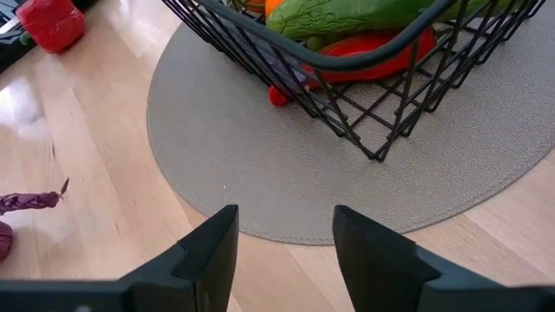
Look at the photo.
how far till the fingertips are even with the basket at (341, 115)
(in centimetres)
5.2 centimetres
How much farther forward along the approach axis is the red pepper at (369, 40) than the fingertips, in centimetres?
14.2 centimetres
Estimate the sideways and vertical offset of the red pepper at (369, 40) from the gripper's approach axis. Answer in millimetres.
right 70 millimetres, up 66 millimetres
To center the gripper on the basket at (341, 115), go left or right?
right
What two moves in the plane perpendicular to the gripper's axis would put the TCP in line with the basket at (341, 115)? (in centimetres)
right 3.0 centimetres, up 2.8 centimetres
